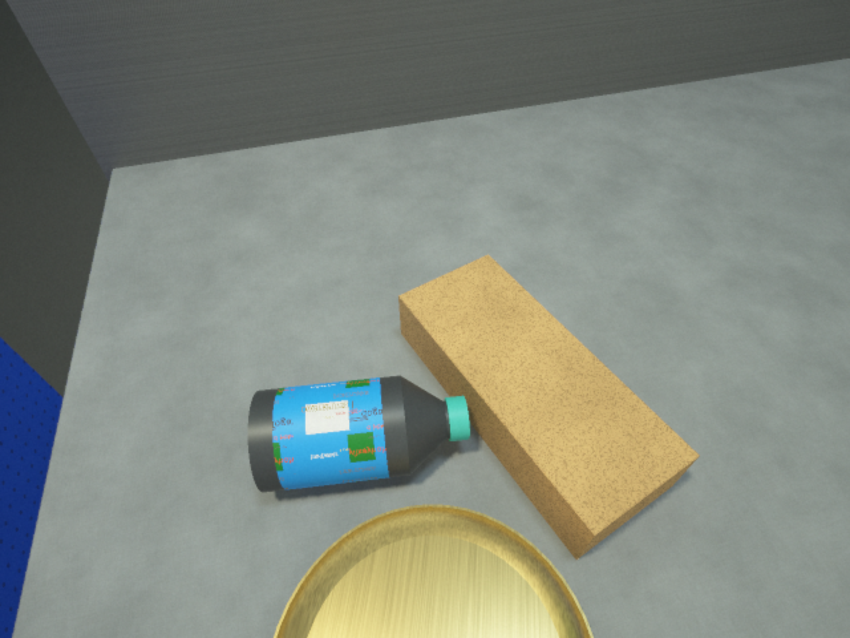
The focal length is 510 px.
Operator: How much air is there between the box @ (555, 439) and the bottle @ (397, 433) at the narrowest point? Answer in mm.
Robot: roughly 6 millimetres
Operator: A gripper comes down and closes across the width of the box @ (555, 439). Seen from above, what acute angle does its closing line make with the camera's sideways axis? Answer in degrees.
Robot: roughly 32°
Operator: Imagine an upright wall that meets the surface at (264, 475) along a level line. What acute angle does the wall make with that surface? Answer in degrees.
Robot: roughly 21°
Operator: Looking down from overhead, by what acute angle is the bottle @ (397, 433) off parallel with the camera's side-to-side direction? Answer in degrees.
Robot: roughly 7°
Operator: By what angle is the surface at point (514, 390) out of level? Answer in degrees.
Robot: roughly 0°
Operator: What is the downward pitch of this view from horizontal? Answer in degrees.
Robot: roughly 50°
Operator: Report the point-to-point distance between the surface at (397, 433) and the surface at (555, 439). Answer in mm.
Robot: roughly 101 millimetres
